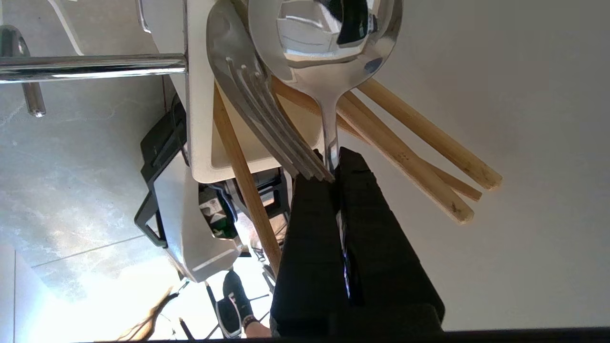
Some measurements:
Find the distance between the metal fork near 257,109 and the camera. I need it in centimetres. ~11.1 centimetres.
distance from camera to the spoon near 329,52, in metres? ~0.100 metres.
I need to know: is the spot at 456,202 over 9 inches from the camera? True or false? False.
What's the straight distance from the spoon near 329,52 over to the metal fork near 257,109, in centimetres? ~3.2 centimetres.
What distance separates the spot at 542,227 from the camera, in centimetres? ~12.3 centimetres.
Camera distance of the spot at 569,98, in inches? ~4.1 inches.
